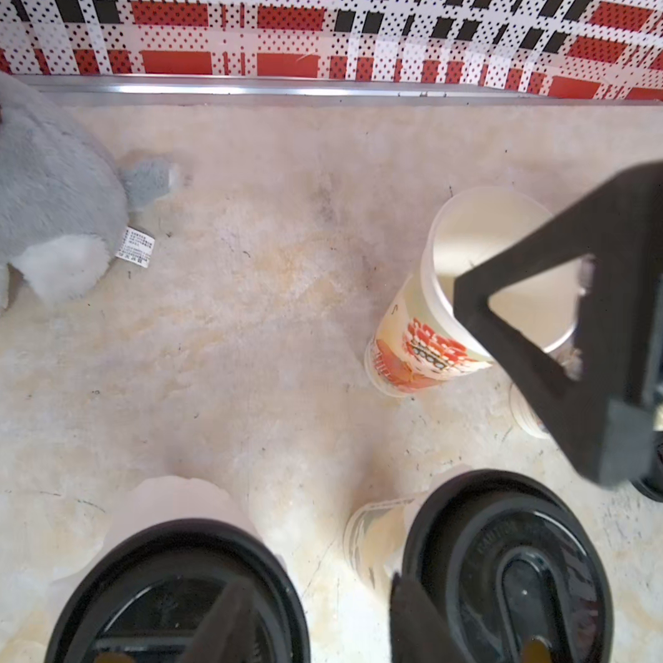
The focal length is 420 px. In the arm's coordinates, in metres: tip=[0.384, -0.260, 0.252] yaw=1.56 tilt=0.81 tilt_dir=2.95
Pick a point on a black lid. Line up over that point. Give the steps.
Black lid: pixel (135, 610)
Spot straight below the gripper: (286, 566)
Offset right in the image ≈ -0.049 m
Offset up in the image ≈ -0.011 m
Image right, in the arm's axes = (cos(yaw), sin(yaw)) = (cos(1.56), sin(1.56)) = (0.011, 1.000)
Image up, in the arm's axes = (-sin(yaw), cos(yaw)) = (-1.000, 0.011)
Move = offset right * image right + offset up * image up = -0.049 * (0.011, 1.000) + (-0.011) * (-1.000, 0.011) = (0.010, -0.049) m
Goal = tip + move = (0.384, -0.260) + (0.010, -0.049) = (0.394, -0.309) m
Length of the move = sqrt(0.010^2 + (-0.049)^2) = 0.050 m
Lined up already (within 0.02 m)? 0.050 >= 0.02, so no
